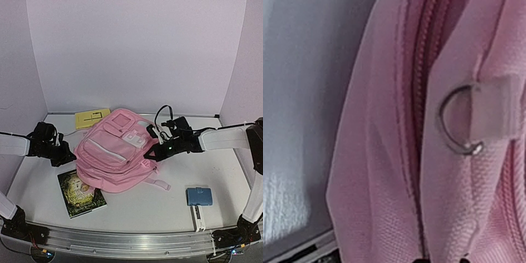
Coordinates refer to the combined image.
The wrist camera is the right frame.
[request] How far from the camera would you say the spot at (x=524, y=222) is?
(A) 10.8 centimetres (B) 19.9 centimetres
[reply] (A) 10.8 centimetres
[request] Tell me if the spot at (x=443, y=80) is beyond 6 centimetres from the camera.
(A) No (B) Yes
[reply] (B) Yes
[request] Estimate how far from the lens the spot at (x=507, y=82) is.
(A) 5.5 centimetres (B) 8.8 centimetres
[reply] (B) 8.8 centimetres
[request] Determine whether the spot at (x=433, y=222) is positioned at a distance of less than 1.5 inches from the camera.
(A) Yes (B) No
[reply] (B) No
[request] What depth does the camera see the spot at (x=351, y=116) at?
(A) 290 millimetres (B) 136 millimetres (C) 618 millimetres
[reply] (B) 136 millimetres
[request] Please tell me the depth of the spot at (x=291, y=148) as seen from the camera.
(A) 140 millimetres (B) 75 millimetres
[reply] (A) 140 millimetres
